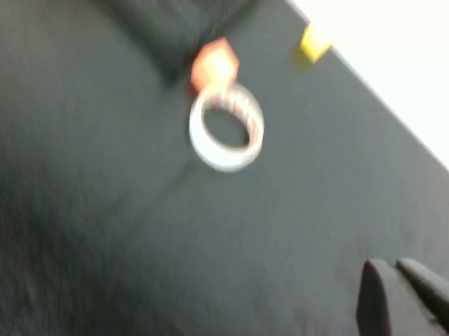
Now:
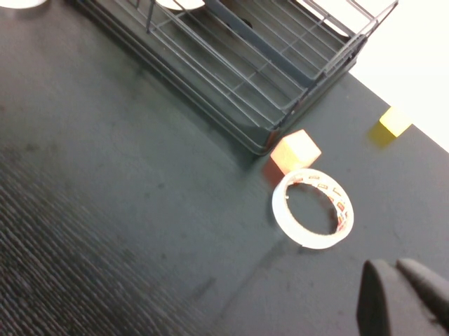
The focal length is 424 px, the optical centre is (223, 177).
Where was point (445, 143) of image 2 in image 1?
[360, 67]
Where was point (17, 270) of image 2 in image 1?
out of view
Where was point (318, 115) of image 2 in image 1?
[241, 35]
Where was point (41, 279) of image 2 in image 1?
out of view
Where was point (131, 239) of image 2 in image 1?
[48, 153]
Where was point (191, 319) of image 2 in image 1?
[108, 225]
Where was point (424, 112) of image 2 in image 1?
[344, 35]
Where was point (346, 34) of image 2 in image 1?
out of view
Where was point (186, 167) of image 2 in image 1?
[104, 84]
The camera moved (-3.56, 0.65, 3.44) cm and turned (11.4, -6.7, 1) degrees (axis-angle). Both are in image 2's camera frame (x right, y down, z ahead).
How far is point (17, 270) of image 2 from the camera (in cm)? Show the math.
Same point in image 1: out of view, so can't triangulate
Depth ≈ 35.8 cm
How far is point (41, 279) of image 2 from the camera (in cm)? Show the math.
Same point in image 1: out of view, so can't triangulate
Depth ≈ 36.1 cm
